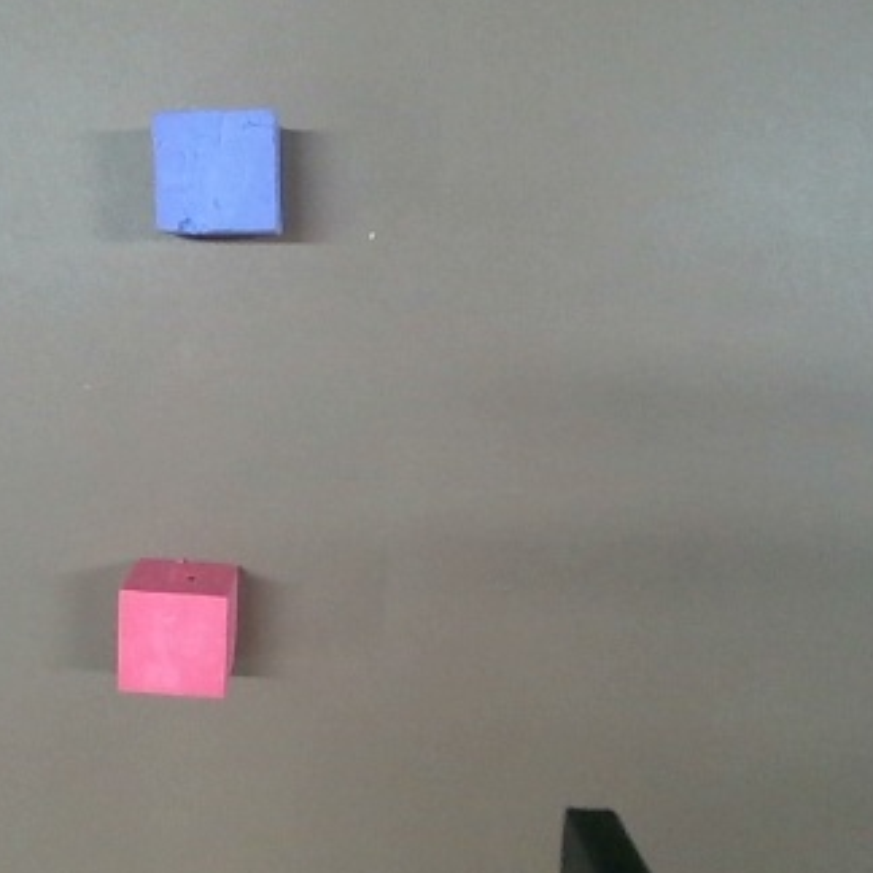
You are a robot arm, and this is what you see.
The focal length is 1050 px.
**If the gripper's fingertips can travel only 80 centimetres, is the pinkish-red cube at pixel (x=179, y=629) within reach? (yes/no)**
yes

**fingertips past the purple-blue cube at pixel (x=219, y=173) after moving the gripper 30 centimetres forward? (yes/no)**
no

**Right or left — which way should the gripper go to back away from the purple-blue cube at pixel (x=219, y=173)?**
right

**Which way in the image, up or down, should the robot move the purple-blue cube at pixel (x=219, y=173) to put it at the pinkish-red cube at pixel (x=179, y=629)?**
down

